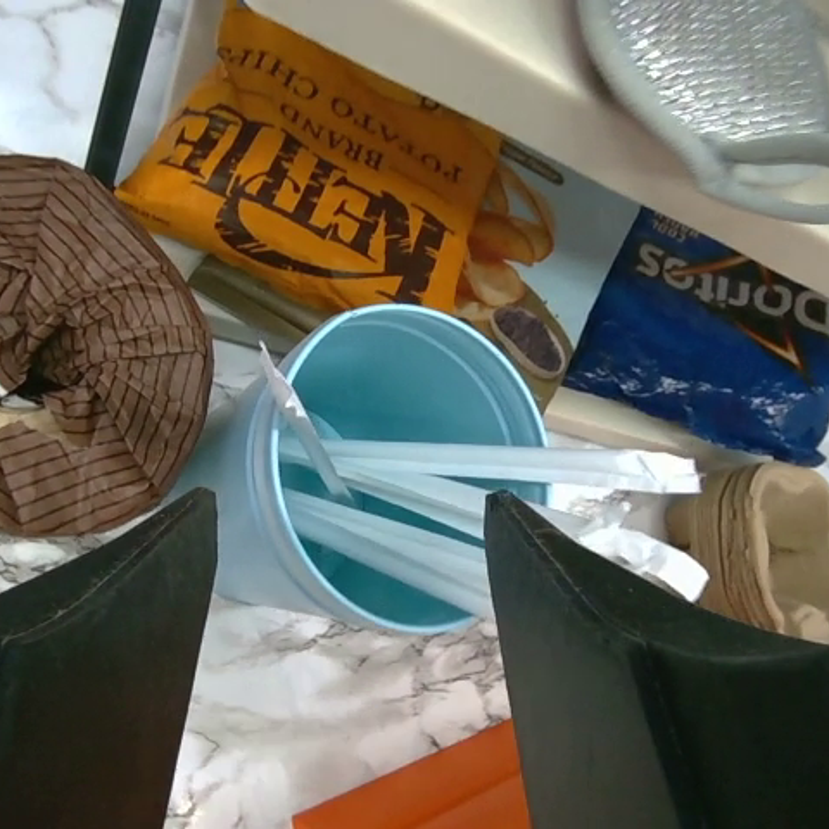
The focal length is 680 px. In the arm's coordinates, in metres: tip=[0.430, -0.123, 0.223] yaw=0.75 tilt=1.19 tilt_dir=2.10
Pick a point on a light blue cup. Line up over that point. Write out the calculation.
Light blue cup: at (387, 372)
Going straight down, the gripper lands at: (271, 529)
Offset right in the picture ≈ 0.059 m
Offset up in the picture ≈ 0.068 m
Picture right, in the arm's axes = (cos(yaw), sin(yaw)) = (cos(0.75), sin(0.75)) = (0.732, 0.682)
Picture up, in the arm's axes = (-sin(yaw), cos(yaw)) = (-0.682, 0.732)
Move = offset right · picture right + offset up · picture up = 0.059 · (0.732, 0.682) + 0.068 · (-0.682, 0.732) = (-0.003, 0.090) m
Goal = tip + move = (0.430, -0.123) + (-0.003, 0.090) = (0.427, -0.033) m
Length of the move = √((-0.003)² + 0.090²) = 0.090 m
Lined up to begin with (within 0.02 m)? 0.090 ≥ 0.02, so no
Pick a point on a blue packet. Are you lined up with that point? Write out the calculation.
Blue packet: at (707, 341)
Going straight down, the gripper lands at: (271, 529)
Offset right in the picture ≈ 0.309 m
Offset up in the picture ≈ 0.138 m
Picture right, in the arm's axes = (cos(yaw), sin(yaw)) = (cos(0.75), sin(0.75)) = (0.732, 0.682)
Picture up, in the arm's axes = (-sin(yaw), cos(yaw)) = (-0.682, 0.732)
Move = offset right · picture right + offset up · picture up = 0.309 · (0.732, 0.682) + 0.138 · (-0.682, 0.732) = (0.132, 0.312) m
Goal = tip + move = (0.430, -0.123) + (0.132, 0.312) = (0.562, 0.189) m
Length of the move = √(0.132² + 0.312²) = 0.339 m
Lined up (within 0.02 m)? 0.339 ≥ 0.02, so no
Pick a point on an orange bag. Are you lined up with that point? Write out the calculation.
Orange bag: at (327, 180)
Going straight down, the gripper lands at: (271, 529)
Offset right in the picture ≈ 0.043 m
Offset up in the picture ≈ 0.166 m
Picture right, in the arm's axes = (cos(yaw), sin(yaw)) = (cos(0.75), sin(0.75)) = (0.732, 0.682)
Picture up, in the arm's axes = (-sin(yaw), cos(yaw)) = (-0.682, 0.732)
Move = offset right · picture right + offset up · picture up = 0.043 · (0.732, 0.682) + 0.166 · (-0.682, 0.732) = (-0.082, 0.151) m
Goal = tip + move = (0.430, -0.123) + (-0.082, 0.151) = (0.348, 0.028) m
Length of the move = √((-0.082)² + 0.151²) = 0.172 m
Lined up (within 0.02 m)? 0.172 ≥ 0.02, so no
